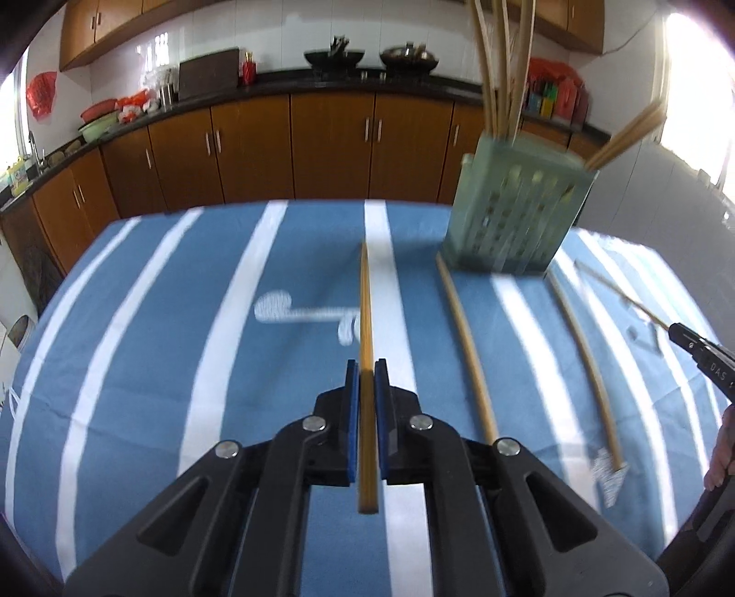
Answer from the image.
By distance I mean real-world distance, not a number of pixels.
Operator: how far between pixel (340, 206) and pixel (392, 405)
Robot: 321 mm
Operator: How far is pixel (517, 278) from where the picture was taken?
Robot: 284 mm
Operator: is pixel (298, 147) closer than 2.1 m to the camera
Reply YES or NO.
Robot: YES
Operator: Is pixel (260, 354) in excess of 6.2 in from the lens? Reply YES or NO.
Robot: YES
